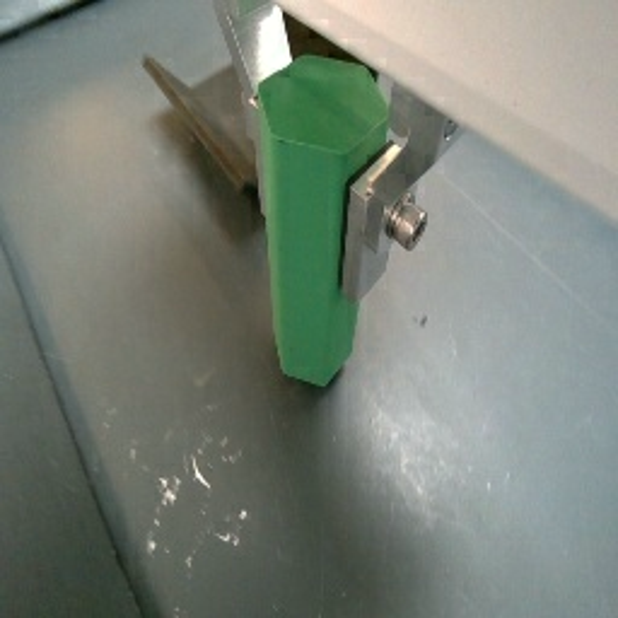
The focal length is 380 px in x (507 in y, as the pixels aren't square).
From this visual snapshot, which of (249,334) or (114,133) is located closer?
(249,334)

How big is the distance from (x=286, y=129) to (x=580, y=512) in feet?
0.58

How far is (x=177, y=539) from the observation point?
0.17 m

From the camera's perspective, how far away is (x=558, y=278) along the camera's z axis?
0.22 meters

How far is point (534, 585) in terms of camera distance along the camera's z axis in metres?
0.16

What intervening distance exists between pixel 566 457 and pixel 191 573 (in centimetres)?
17.6

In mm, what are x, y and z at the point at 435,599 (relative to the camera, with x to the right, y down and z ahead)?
(55, 90, 154)

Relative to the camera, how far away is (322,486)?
0.17 meters

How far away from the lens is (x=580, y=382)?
0.632 feet

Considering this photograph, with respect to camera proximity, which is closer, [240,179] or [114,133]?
[240,179]

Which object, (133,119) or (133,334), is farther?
(133,119)

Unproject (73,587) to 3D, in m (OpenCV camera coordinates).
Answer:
(-0.087, 0.079, 0.142)

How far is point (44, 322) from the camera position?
0.21 metres

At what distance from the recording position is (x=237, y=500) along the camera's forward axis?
6.74 inches

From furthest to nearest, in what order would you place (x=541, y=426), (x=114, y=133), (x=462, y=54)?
(x=114, y=133), (x=541, y=426), (x=462, y=54)

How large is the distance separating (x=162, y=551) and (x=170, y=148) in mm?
199

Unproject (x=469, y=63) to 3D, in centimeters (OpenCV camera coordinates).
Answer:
(3.0, -3.3, 6.8)

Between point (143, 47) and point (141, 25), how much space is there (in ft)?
0.09

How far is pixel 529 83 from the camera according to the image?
0.06m

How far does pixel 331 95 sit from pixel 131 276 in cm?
15.7

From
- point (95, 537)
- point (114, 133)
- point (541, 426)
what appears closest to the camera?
point (95, 537)

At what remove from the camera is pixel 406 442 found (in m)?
0.18

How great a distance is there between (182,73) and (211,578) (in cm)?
27.9
